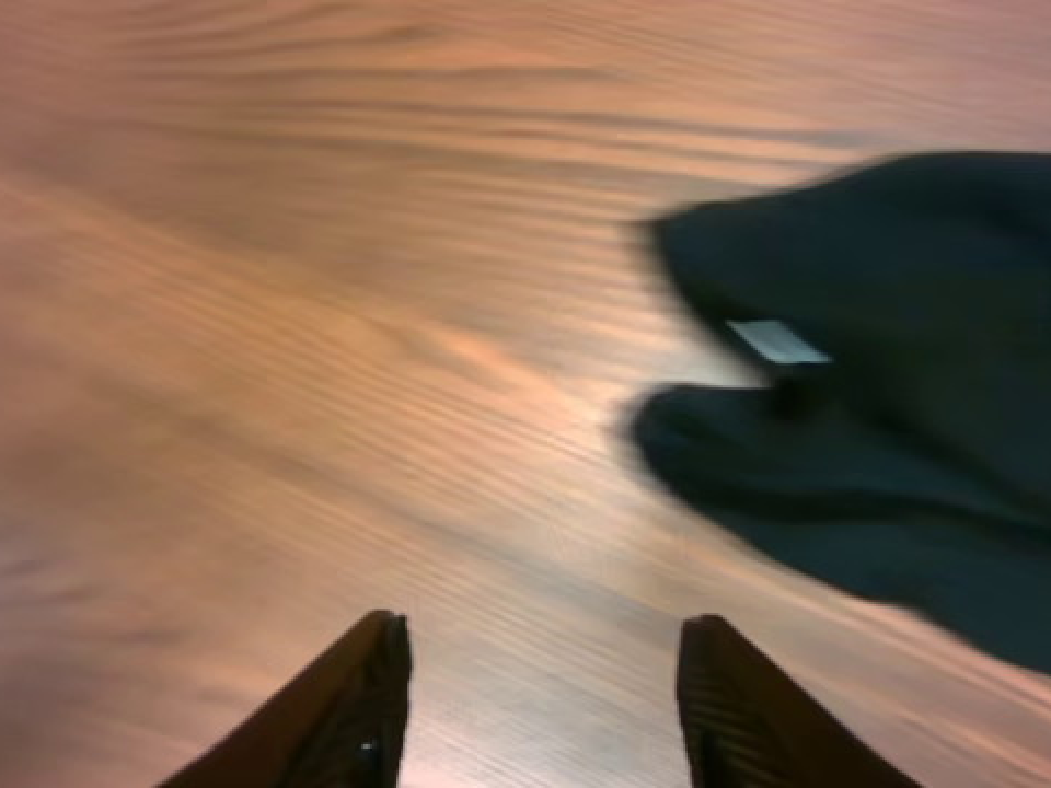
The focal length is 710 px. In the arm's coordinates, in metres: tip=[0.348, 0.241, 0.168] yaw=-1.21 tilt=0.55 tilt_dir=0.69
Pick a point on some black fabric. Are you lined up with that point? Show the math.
Black fabric: pixel (997, 480)
Where the gripper would land: (634, 525)
Error right in the image ≈ 0.122 m
Error up in the image ≈ 0.018 m
Image right, in the arm's axes = (cos(yaw), sin(yaw)) = (cos(-1.21), sin(-1.21)) = (0.353, -0.936)
Image up, in the arm's axes = (-sin(yaw), cos(yaw)) = (0.936, 0.353)
Move = error right * image right + error up * image up = 0.122 * (0.353, -0.936) + 0.018 * (0.936, 0.353) = (0.060, -0.108) m
Goal = tip + move = (0.348, 0.241) + (0.060, -0.108) = (0.408, 0.133) m
Length of the move = sqrt(0.060^2 + (-0.108)^2) = 0.124 m
Lined up (within 0.02 m)? 0.124 >= 0.02, so no
